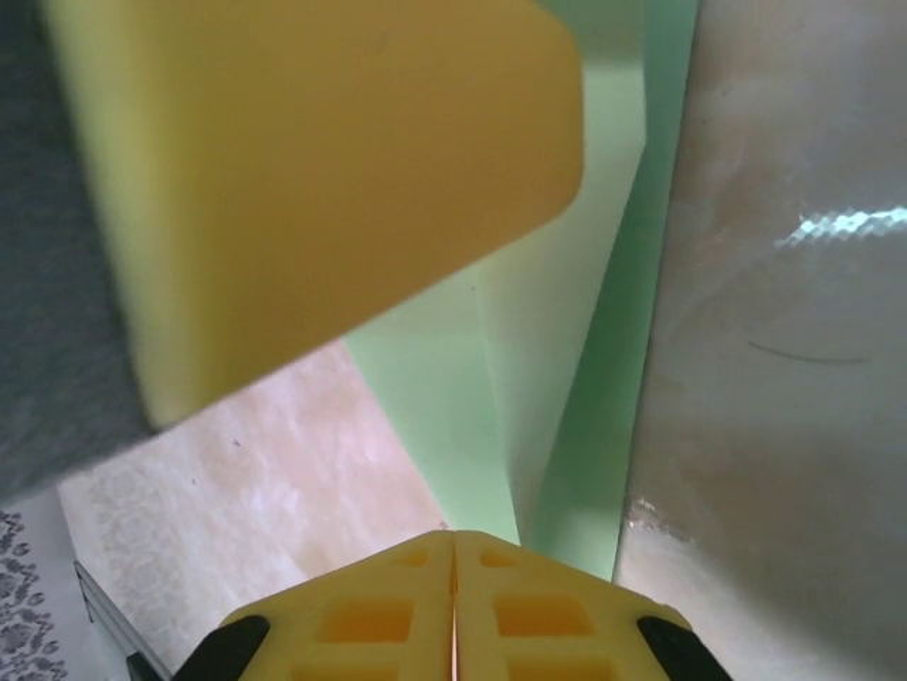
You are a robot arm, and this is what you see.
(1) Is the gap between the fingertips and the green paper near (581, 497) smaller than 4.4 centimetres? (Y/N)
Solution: Y
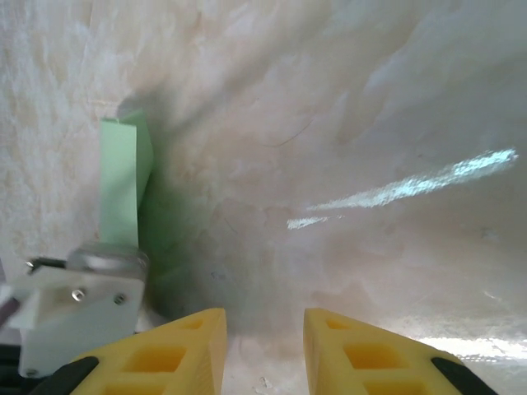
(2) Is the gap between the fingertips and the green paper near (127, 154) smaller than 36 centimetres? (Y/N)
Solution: Y
